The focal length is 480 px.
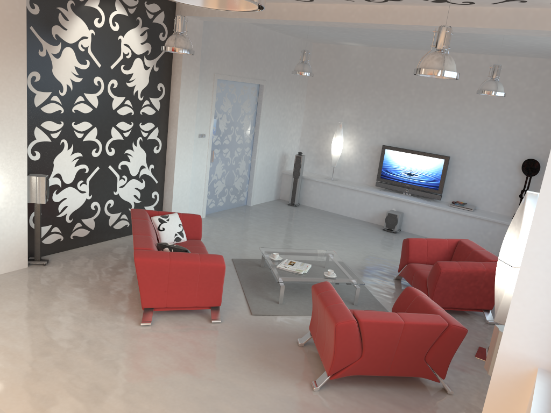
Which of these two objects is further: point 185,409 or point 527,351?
point 185,409

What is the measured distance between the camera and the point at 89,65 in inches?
238

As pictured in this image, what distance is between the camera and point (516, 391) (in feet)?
8.46

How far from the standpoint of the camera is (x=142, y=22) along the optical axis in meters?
6.60

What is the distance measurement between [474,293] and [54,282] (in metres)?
4.95

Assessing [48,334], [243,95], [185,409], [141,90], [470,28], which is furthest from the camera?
[243,95]

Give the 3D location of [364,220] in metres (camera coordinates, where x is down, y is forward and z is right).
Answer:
(0.28, 9.90, 1.85)

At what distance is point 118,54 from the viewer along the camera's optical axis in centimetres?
638

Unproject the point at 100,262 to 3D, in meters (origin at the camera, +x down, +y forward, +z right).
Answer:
(0.72, 6.17, -2.27)

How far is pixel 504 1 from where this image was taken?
4549mm

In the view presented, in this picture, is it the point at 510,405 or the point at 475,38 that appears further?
the point at 475,38

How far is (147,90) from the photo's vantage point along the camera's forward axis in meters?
6.94

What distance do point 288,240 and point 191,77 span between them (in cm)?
305

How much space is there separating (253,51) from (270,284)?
475 centimetres

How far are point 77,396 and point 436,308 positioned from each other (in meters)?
3.07

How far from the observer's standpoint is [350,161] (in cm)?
1053

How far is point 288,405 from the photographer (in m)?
3.84

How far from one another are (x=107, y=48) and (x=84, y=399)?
4445 millimetres

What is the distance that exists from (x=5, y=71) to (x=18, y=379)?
3.17m

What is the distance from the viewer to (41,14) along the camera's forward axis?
213 inches

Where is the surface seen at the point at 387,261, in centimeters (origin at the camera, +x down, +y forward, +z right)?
(88, 758, 178)

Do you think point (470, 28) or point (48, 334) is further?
point (470, 28)

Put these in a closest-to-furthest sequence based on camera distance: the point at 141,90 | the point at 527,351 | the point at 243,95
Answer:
the point at 527,351 < the point at 141,90 < the point at 243,95
